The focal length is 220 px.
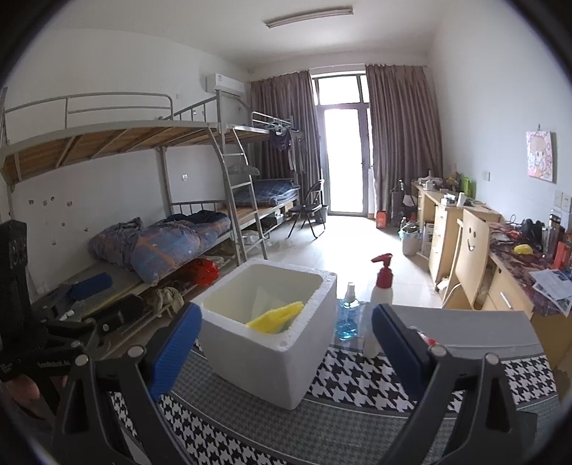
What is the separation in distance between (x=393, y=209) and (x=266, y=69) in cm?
336.5

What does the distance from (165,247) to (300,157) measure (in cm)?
283.3

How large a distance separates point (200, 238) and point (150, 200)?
1069 millimetres

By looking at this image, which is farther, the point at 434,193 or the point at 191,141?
the point at 191,141

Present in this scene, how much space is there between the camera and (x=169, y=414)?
22.5 centimetres

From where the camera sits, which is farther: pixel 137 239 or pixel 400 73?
pixel 400 73

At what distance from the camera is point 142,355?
0.060m

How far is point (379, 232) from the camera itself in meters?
2.935

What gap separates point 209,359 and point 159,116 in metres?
2.828

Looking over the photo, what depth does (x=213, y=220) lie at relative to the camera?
1.874m

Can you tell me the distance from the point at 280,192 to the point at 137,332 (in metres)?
2.657

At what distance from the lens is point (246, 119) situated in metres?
3.724

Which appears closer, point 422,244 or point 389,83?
point 422,244

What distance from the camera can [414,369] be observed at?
0.059 meters

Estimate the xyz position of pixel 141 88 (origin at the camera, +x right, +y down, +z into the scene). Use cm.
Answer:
(-167.3, -170.7, 174.7)

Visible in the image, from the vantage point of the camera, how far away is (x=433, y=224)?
2.055 meters

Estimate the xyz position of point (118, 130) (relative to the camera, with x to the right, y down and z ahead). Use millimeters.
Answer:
(-1045, -658, 979)

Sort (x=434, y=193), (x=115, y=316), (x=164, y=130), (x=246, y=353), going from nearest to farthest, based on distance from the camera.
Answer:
(x=115, y=316) < (x=246, y=353) < (x=164, y=130) < (x=434, y=193)

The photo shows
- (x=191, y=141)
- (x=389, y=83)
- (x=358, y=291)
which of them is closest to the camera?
(x=358, y=291)

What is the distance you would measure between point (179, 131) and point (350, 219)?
2.887 meters

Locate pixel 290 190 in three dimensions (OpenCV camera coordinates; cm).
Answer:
(7.1, -65.7, 345.0)

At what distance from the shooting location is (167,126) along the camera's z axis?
1286 mm

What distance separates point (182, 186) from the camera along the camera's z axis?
257.0cm
